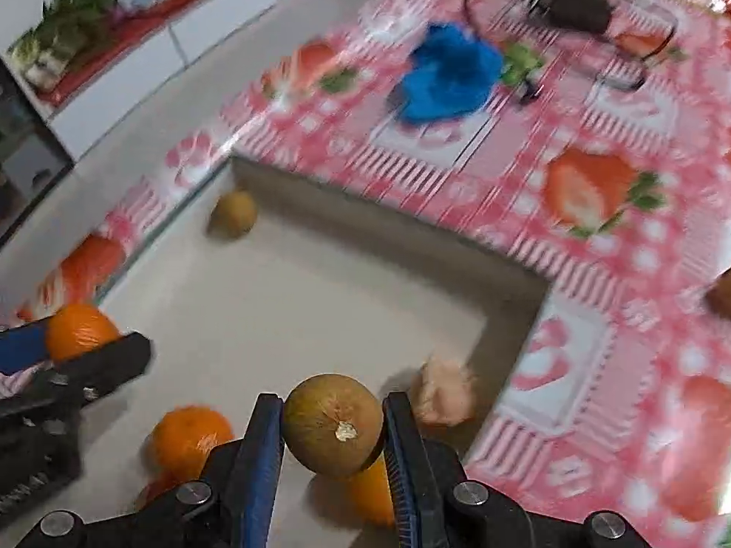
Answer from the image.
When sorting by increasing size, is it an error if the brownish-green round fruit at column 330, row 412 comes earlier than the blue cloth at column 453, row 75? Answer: No
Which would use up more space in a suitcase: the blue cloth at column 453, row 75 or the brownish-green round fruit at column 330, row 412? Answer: The blue cloth
